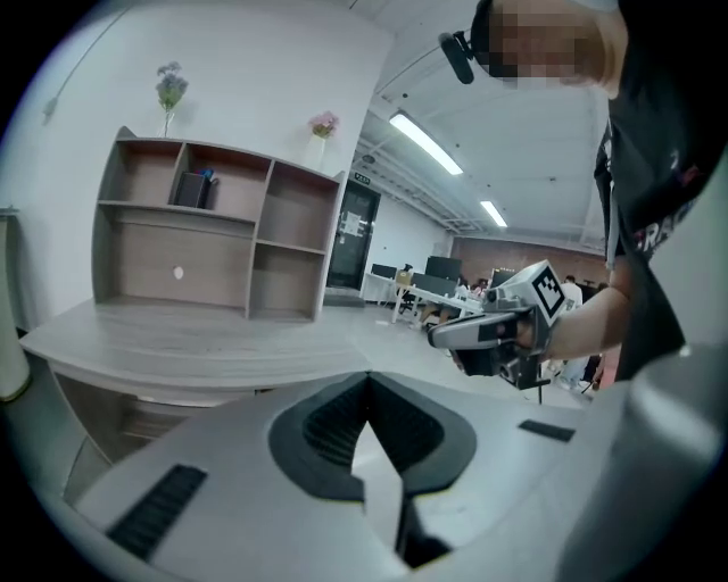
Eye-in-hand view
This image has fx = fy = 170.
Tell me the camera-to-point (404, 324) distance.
241.7 cm.
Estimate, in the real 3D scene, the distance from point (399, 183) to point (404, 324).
228.1 cm.
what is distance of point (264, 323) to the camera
39.9 cm.
